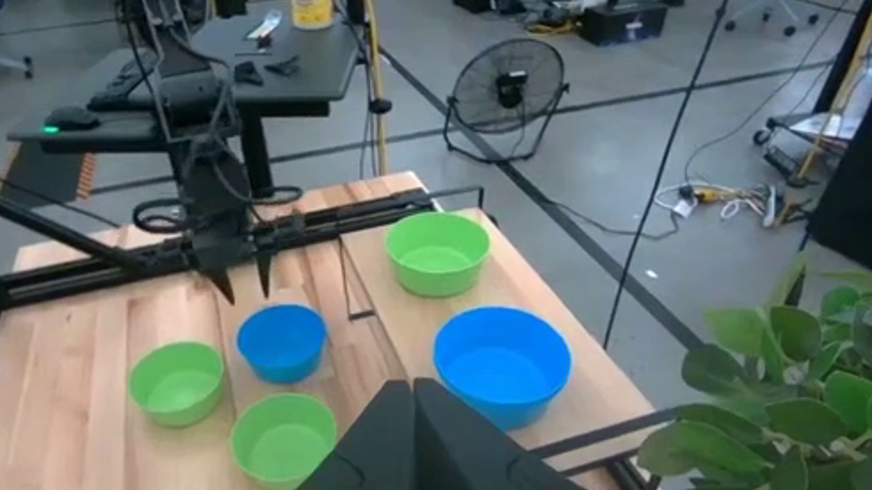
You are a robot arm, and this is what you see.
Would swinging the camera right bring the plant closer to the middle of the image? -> Yes.
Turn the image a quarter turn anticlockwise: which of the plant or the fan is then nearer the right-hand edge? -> The plant.
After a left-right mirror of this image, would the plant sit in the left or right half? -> Left.
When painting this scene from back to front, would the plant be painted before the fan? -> No.
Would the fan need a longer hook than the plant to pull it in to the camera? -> Yes.
